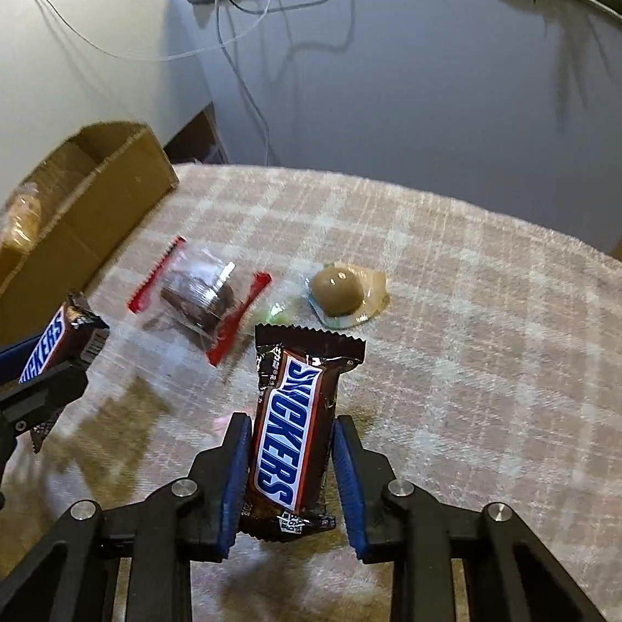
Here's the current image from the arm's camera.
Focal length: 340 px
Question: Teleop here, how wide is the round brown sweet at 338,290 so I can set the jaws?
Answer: 2.6cm

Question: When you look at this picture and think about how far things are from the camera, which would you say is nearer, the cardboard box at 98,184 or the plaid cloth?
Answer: the plaid cloth

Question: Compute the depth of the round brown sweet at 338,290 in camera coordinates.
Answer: 17.3cm

